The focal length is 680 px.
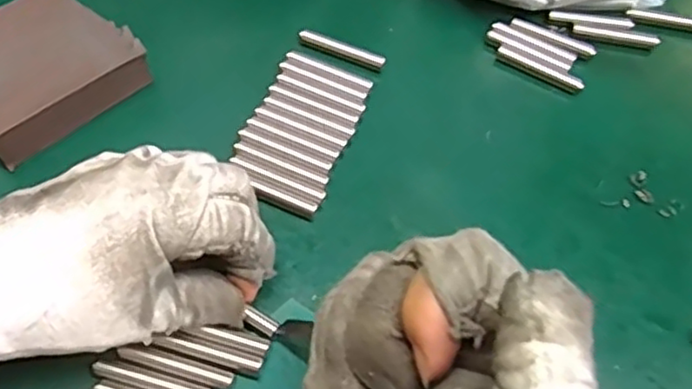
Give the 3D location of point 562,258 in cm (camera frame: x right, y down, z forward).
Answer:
(9.8, 2.9, 31.0)

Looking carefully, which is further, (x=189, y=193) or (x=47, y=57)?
(x=47, y=57)

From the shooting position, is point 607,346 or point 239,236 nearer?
point 239,236

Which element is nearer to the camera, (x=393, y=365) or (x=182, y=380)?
(x=393, y=365)

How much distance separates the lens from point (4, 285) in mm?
219

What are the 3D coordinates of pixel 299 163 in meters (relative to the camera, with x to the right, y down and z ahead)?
(-0.022, -0.015, 0.322)

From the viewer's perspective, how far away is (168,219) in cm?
24.1

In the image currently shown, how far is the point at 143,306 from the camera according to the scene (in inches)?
9.52

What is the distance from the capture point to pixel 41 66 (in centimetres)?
31.9

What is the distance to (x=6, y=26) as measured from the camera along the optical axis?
1.088 feet

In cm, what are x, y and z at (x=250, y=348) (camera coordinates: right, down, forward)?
(-3.8, 6.1, 27.0)

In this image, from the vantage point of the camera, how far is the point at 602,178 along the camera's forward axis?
13.25 inches

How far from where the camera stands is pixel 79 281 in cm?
22.8

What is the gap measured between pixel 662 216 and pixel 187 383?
0.231 meters

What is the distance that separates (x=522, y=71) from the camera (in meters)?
0.374

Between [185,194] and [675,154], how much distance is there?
0.810 ft

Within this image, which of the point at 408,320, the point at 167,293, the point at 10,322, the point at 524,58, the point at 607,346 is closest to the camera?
the point at 408,320

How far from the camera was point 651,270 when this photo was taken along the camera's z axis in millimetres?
313

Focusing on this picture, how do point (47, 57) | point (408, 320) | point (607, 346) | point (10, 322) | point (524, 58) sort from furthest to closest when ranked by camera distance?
point (524, 58) → point (47, 57) → point (607, 346) → point (10, 322) → point (408, 320)

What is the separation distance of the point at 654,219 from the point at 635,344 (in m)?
0.066

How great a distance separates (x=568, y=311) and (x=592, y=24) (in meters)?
0.283

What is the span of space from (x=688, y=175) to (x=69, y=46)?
1.012 feet

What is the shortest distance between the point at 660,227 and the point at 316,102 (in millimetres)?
177
